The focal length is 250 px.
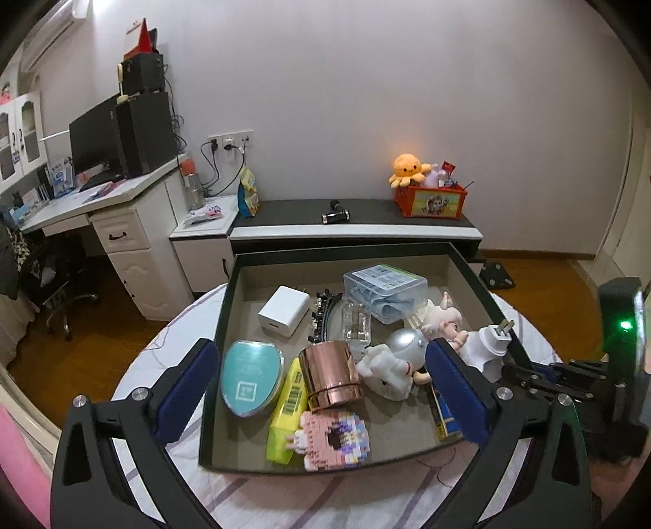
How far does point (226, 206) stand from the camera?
3.855ft

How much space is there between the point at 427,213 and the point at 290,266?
3.430 feet

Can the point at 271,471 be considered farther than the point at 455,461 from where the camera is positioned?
No

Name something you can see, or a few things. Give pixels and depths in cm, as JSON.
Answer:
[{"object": "low black-topped cabinet", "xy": [366, 212], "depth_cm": 118.6}, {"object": "dark-walled box", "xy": [228, 301], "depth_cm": 24.4}, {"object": "teal case", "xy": [250, 379], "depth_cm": 18.9}, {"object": "copper tin", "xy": [330, 377], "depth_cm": 18.2}, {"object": "white desk", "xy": [122, 204], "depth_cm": 73.7}]

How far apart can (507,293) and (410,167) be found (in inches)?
40.96

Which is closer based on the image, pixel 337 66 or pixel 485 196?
pixel 337 66

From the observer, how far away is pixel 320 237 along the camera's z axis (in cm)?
103.4

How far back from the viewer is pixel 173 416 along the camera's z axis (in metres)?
0.061

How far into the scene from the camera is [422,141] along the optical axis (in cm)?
112.5

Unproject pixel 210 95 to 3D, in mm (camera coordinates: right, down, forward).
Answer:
(-543, -863, 946)

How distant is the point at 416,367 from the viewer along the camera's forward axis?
195 millimetres

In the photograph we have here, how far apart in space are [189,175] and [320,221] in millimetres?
706

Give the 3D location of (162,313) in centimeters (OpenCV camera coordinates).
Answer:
(-82.3, 24.0, 111.4)

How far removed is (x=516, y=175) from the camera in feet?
3.885

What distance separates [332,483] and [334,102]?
1.300 meters

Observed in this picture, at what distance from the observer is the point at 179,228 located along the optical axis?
1.049 m

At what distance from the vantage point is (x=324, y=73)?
922mm

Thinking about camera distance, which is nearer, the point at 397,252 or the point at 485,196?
the point at 397,252
